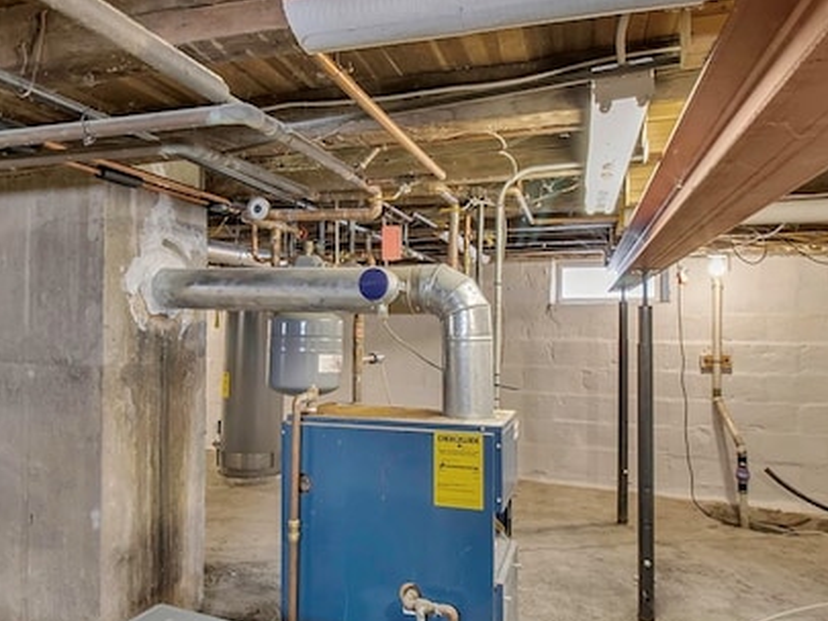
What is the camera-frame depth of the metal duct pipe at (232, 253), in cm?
386.0
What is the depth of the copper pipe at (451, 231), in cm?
266.4
